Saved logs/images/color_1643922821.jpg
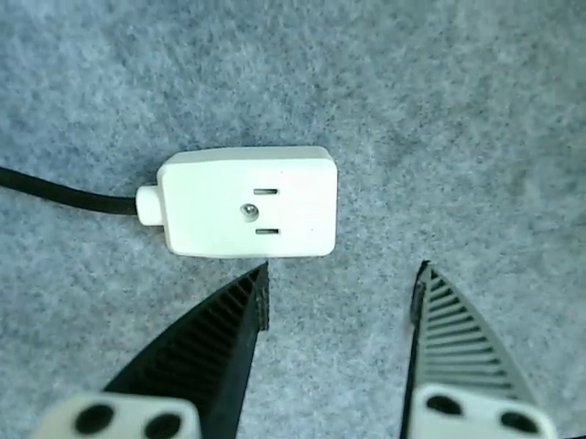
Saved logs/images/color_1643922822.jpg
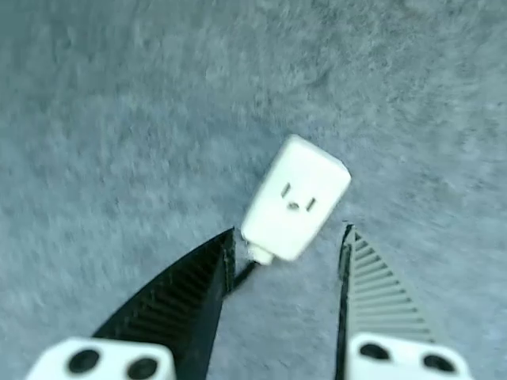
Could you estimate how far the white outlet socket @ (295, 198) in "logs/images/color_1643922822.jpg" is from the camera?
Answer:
~14.9 centimeters
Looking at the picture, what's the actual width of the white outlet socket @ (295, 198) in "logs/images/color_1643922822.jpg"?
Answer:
~3.1 centimeters
